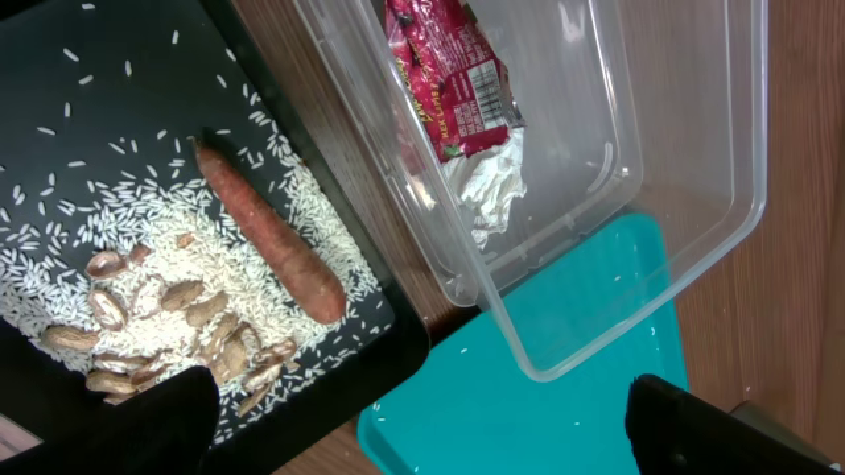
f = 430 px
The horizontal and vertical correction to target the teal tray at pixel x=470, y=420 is 1.6 inches to the right and 9.3 inches down.
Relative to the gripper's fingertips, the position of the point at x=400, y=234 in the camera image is higher.
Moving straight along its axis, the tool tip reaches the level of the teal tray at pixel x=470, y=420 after 7.7 inches.
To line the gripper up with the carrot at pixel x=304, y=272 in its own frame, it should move 2.7 inches to the left and 2.1 inches down.
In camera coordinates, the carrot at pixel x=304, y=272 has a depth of 9.6 inches.
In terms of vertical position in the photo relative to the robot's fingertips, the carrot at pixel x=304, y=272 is further up.
